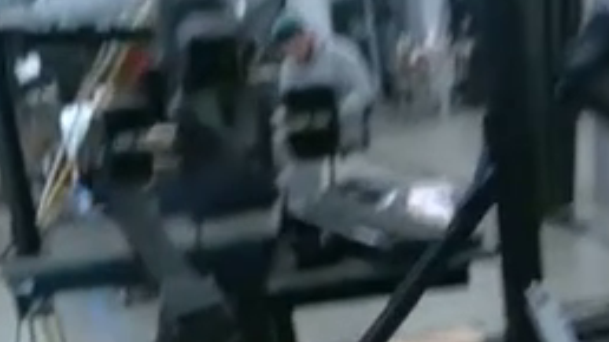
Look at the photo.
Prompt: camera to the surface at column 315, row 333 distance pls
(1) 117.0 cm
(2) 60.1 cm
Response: 1

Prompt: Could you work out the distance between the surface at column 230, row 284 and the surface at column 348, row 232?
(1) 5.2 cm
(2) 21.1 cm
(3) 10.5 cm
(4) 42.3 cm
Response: 2

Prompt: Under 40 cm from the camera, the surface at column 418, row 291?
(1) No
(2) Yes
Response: 1

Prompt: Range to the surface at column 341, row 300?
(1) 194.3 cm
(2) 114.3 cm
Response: 2

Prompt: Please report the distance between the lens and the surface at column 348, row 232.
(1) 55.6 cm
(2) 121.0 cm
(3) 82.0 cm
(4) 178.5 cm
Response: 2

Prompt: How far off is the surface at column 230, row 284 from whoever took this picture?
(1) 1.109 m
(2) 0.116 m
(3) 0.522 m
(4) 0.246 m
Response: 1

